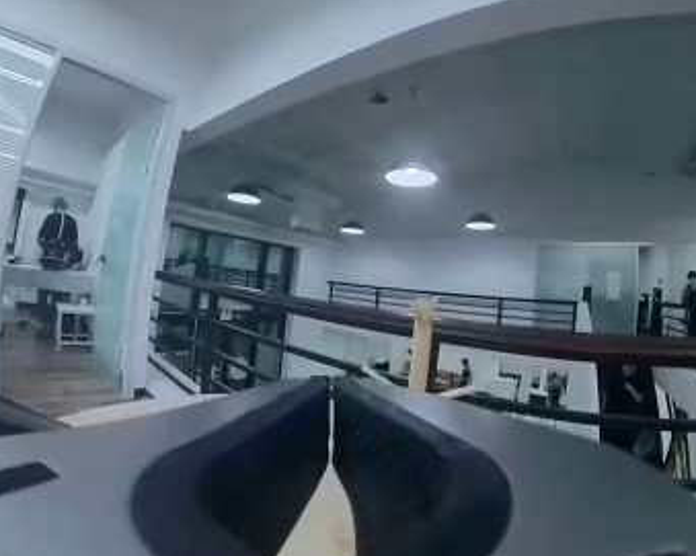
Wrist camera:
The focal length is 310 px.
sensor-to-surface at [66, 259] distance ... 2.6 meters
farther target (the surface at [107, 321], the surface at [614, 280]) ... the surface at [614, 280]
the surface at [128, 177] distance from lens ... 2.1 meters
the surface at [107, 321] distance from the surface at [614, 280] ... 7.4 meters
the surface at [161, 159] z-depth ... 1.9 meters
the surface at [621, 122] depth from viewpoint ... 2.9 meters
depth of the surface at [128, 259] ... 2.0 meters
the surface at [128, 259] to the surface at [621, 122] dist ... 5.4 meters
